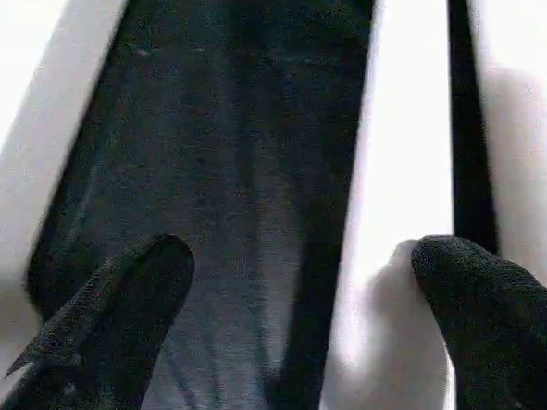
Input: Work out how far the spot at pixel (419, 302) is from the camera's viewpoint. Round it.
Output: Roughly 10 cm.
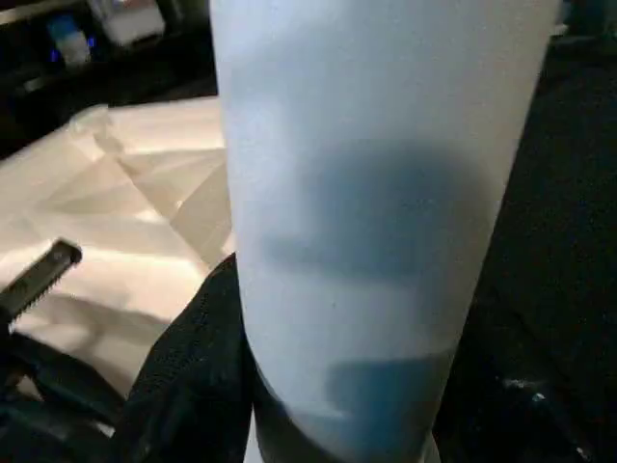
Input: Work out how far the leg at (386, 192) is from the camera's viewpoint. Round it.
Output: Roughly 5 cm.
